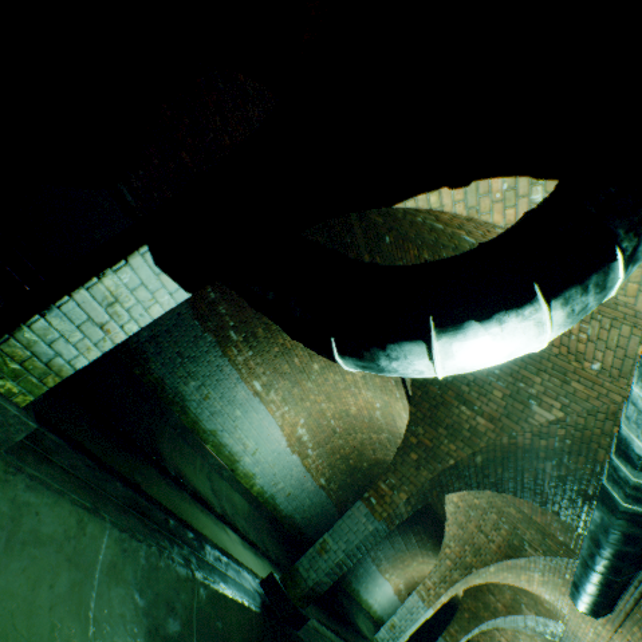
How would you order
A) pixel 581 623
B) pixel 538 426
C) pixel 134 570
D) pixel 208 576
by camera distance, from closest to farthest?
pixel 134 570, pixel 208 576, pixel 538 426, pixel 581 623

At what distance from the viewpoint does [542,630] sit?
39.4 feet

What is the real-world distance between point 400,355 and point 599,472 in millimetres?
4903

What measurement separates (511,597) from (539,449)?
9275mm

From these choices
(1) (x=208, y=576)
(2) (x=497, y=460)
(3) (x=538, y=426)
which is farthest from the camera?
(2) (x=497, y=460)

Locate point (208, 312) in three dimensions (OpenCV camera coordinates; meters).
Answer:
(-2.26, -0.13, 8.73)

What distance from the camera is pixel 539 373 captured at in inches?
201

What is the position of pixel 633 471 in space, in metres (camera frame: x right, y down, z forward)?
(2.61, 1.26, 3.42)

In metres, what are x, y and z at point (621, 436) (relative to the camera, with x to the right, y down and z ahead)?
(2.48, 0.96, 3.41)

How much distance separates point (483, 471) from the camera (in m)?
6.19

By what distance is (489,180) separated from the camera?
3.30 m

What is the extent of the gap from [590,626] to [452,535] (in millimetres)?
3412

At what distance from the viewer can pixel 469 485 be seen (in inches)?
254

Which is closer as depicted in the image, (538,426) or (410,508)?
(538,426)

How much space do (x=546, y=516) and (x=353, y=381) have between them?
200 inches

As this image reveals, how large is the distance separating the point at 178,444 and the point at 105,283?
7.35 meters

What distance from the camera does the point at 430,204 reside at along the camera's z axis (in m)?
3.42

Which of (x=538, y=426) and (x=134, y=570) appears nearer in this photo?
(x=134, y=570)

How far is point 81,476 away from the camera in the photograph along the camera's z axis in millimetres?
3241

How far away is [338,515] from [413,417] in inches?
388

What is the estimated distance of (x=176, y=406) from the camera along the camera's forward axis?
9.18 m

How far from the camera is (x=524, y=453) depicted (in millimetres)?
5756

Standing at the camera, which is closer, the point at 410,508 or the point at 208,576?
the point at 208,576
